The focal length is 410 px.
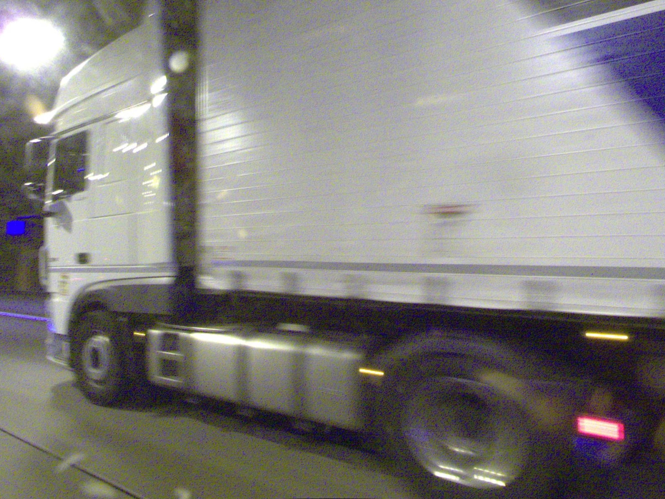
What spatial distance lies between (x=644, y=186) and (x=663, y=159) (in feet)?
0.45

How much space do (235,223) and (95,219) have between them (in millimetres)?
1695

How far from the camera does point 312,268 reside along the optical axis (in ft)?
9.13

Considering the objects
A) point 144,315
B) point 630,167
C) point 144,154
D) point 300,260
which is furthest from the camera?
point 144,315

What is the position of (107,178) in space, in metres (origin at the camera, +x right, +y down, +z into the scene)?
(-2.30, -0.70, 4.17)

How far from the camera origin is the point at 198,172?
11.6 feet

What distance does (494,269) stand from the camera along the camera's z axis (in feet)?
6.97

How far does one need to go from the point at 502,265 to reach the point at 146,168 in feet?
11.0

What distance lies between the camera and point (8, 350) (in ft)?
22.3

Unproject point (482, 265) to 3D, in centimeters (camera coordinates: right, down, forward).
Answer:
(80, 8, 218)

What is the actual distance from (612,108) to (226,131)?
2.60m

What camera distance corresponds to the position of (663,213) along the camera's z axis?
1.84 m

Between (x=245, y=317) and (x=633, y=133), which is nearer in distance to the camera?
(x=633, y=133)

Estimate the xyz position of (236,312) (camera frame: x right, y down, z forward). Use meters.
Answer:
(-0.79, 0.50, 3.34)

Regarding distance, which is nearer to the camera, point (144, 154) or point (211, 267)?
point (211, 267)

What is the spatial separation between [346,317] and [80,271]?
303 cm

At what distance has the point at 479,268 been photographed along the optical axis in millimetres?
2170

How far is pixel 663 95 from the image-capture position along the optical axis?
6.08 feet

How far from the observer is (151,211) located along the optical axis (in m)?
3.86

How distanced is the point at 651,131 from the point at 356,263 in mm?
1593

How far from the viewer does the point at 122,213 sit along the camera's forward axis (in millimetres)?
4105

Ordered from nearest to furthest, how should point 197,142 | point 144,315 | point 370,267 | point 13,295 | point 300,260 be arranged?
point 370,267
point 300,260
point 197,142
point 144,315
point 13,295

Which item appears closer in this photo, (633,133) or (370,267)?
(633,133)
